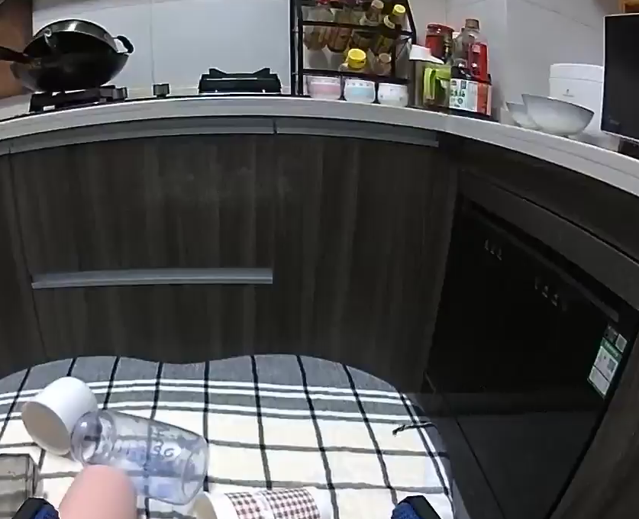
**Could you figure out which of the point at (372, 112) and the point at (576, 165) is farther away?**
the point at (372, 112)

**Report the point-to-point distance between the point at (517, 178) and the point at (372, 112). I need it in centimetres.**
33.8 centimeters

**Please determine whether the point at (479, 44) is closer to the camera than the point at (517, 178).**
no

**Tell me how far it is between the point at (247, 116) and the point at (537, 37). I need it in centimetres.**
76.2 centimeters

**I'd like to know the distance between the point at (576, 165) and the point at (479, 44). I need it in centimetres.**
56.5 centimeters

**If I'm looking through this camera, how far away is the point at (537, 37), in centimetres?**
101.4 centimeters

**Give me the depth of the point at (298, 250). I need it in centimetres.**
107.0 centimeters

